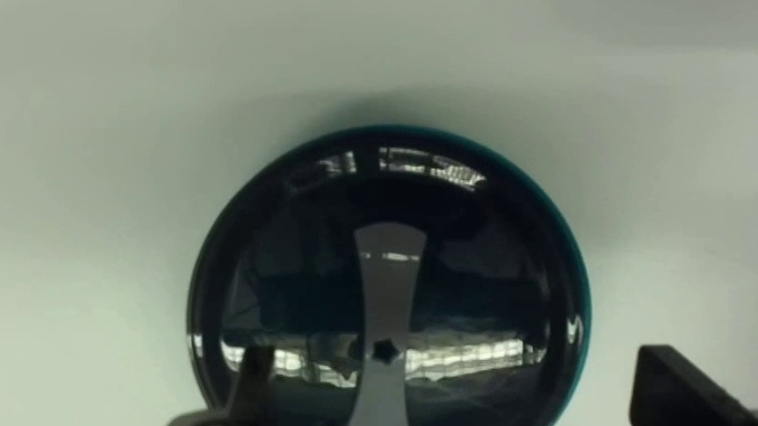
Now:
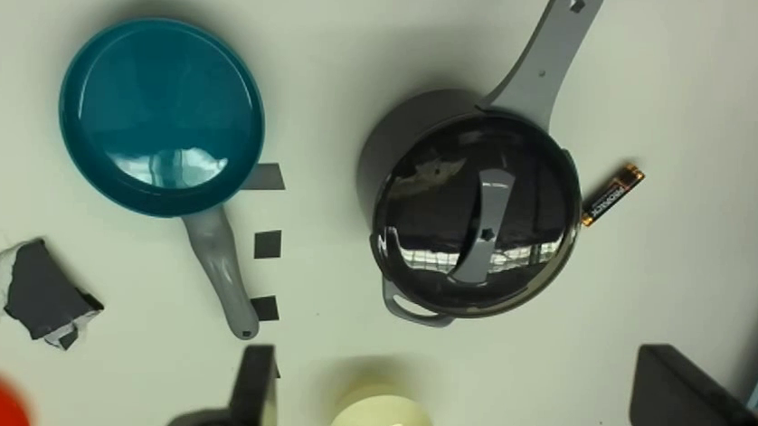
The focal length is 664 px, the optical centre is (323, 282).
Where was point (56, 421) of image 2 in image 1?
out of view
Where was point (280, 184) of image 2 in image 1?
out of view
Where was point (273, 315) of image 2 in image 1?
out of view
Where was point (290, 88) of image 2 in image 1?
[658, 306]
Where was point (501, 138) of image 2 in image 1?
out of view
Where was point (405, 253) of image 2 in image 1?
out of view
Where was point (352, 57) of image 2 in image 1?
out of view
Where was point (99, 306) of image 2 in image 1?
out of view
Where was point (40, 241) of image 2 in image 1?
out of view
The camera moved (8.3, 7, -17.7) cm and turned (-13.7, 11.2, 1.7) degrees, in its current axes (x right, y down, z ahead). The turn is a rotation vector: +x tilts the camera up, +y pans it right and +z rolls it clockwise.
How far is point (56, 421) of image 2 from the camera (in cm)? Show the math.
Match in image 1: out of view, so can't triangulate
Depth ≈ 49.8 cm
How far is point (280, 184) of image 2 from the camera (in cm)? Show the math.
Match in image 1: out of view, so can't triangulate
Depth ≈ 42.7 cm
